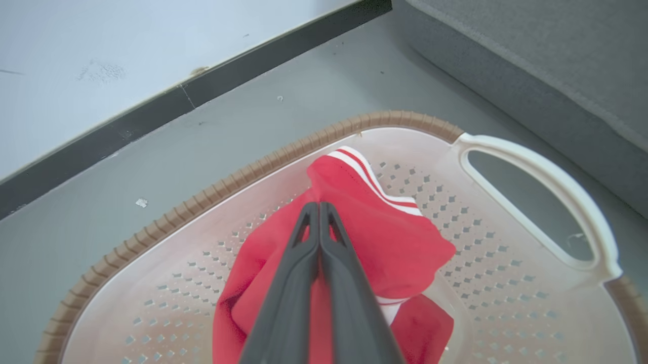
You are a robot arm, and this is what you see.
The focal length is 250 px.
Can you tell how far the point at (169, 248) is from the camera? Measure in meters. No need to be exact.
Approximately 0.15 m

Tell me how far into the scene the point at (95, 28) sits, measured from the camera. Measure in meters. No need to be exact.
Approximately 0.25 m

The point at (426, 178) is how far from the camera? Measure in meters. No need to be exact.
Approximately 0.20 m

Tell me the distance from the camera to the point at (355, 189). Measure in meters. No need to be exact.
Approximately 0.13 m

Guess how far the point at (210, 136) is from the lens. Measure in meters. No need to be exact.
Approximately 0.36 m

How far is the point at (178, 272) away from the point at (426, 178)? Measure in meters. No need to be exact.
Approximately 0.19 m

